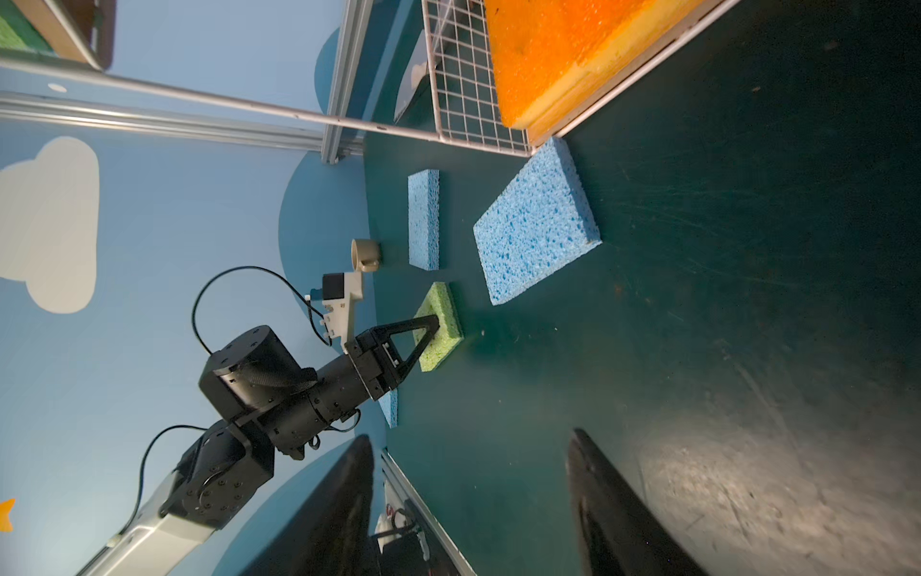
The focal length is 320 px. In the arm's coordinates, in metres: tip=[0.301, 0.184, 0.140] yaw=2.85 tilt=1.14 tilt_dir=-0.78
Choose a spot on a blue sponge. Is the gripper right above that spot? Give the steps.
Blue sponge: at (535, 231)
Going straight down, the gripper lands at: (701, 370)
Offset right in the picture ≈ -0.101 m
Offset up in the picture ≈ 0.068 m
Picture right, in the arm's axes = (cos(yaw), sin(yaw)) = (cos(2.85), sin(2.85)) = (-0.958, 0.287)
Picture up, in the arm's axes = (-sin(yaw), cos(yaw)) = (-0.287, -0.958)
Move = offset right × picture right + offset up × picture up = -0.101 × (-0.958, 0.287) + 0.068 × (-0.287, -0.958) = (0.077, -0.094) m
New position = tip + move = (0.301, 0.184) + (0.077, -0.094) = (0.378, 0.090) m
Distance to move = √(0.077² + (-0.094)²) = 0.122 m
Lined up (within 0.02 m)? 0.122 ≥ 0.02, so no
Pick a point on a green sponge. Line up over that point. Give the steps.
Green sponge: at (436, 305)
Going straight down, the gripper lands at: (701, 370)
Offset right in the picture ≈ -0.276 m
Offset up in the picture ≈ -0.005 m, after correcting for the viewing angle (in raw pixels, the point is above the landing spot)
Picture right, in the arm's axes = (cos(yaw), sin(yaw)) = (cos(2.85), sin(2.85)) = (-0.958, 0.287)
Picture up, in the arm's axes = (-sin(yaw), cos(yaw)) = (-0.287, -0.958)
Move = offset right × picture right + offset up × picture up = -0.276 × (-0.958, 0.287) + (-0.005) × (-0.287, -0.958) = (0.266, -0.074) m
New position = tip + move = (0.301, 0.184) + (0.266, -0.074) = (0.567, 0.110) m
Distance to move = √(0.266² + (-0.074)²) = 0.276 m
Already lined up (within 0.02 m)? 0.276 ≥ 0.02, so no
